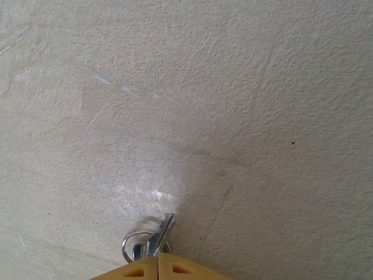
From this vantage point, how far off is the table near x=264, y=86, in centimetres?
7.5 cm
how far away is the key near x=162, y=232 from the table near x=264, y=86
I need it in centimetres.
5.1 cm
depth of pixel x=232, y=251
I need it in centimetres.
8.9 cm
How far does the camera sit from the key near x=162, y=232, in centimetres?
9.4 cm
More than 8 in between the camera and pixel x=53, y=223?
no
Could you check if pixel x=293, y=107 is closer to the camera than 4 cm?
no
